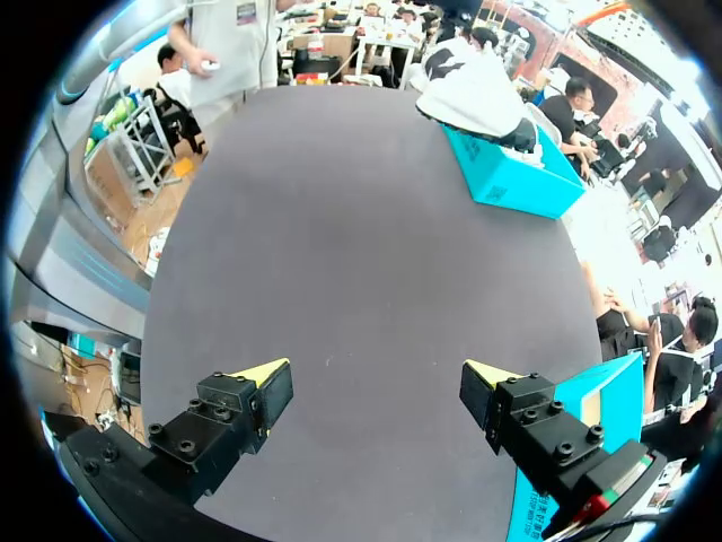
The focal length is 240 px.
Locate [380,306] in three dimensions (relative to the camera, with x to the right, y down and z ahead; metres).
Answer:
(0.005, 0.042, 0.347)

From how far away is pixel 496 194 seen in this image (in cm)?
44.6

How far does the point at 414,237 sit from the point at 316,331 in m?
0.226

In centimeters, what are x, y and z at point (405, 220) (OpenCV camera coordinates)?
(5.1, -10.3, 41.9)

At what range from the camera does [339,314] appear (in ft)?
1.093

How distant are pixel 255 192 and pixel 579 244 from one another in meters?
1.151

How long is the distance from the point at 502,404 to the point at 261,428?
0.294 ft

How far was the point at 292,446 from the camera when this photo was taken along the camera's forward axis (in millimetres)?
246

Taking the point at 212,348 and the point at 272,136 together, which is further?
the point at 272,136

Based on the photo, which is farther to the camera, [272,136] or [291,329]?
[272,136]

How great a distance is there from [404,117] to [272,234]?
524 mm

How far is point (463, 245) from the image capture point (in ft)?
1.371

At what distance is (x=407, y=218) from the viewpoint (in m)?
0.423

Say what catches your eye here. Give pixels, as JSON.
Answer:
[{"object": "sneaker", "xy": [468, 80]}]

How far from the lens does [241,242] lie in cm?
35.4

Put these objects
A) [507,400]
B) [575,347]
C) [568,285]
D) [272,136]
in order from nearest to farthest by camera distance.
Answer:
[507,400], [575,347], [568,285], [272,136]

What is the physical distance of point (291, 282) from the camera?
34.1 cm

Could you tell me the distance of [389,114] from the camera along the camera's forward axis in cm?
58.6
